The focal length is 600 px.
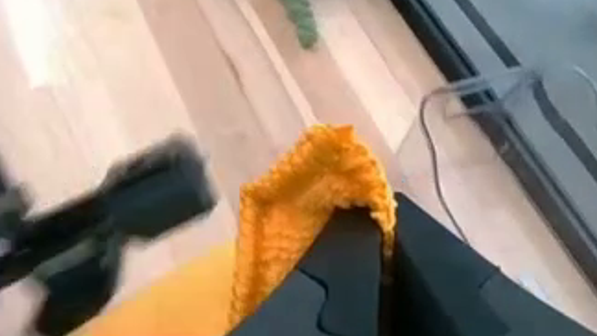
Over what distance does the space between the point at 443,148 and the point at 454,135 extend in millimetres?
21

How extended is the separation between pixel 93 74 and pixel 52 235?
9.16 inches

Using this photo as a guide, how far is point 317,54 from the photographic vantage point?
50.5 centimetres

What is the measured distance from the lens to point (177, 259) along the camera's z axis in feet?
1.214

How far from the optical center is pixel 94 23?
1.474 ft

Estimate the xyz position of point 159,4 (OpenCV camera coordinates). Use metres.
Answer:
(-0.112, -0.131, 0.479)

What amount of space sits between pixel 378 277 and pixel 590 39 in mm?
2664

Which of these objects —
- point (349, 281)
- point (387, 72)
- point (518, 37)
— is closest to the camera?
point (349, 281)

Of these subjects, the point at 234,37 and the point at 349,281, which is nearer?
the point at 349,281

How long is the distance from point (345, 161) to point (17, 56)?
0.381 meters

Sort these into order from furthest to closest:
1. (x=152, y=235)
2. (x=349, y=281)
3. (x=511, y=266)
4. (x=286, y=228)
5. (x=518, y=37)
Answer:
1. (x=518, y=37)
2. (x=511, y=266)
3. (x=152, y=235)
4. (x=286, y=228)
5. (x=349, y=281)

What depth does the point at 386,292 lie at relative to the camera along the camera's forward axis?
88mm

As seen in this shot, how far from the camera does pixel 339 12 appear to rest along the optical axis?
54.3 centimetres

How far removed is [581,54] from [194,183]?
2.449m

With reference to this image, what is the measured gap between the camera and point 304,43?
0.504 m

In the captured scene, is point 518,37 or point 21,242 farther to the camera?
point 518,37

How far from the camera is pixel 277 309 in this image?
2.60 inches

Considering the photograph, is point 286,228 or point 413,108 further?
point 413,108

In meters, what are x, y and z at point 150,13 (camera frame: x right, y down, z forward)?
(-0.117, -0.122, 0.471)

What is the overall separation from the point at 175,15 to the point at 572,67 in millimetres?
2125

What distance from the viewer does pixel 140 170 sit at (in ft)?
0.691

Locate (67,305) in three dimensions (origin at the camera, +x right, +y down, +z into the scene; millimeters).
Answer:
(-77, 45, 207)

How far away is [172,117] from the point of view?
42.4cm
